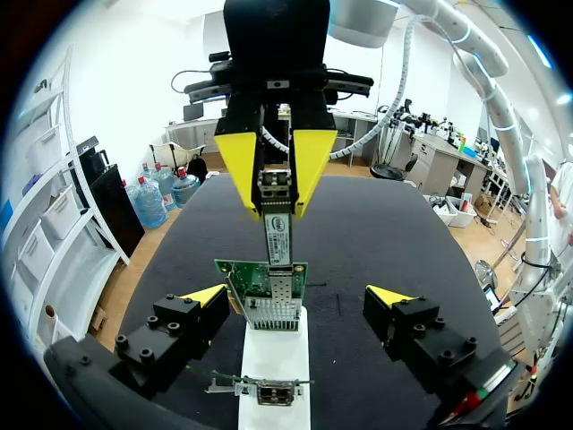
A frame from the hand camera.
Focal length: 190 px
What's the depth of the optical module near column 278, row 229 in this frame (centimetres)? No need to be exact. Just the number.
11

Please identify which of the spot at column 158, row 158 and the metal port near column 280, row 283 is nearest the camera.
metal port near column 280, row 283

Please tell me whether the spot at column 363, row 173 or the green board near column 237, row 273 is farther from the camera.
spot at column 363, row 173

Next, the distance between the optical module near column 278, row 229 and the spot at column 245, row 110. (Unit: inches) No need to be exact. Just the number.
4

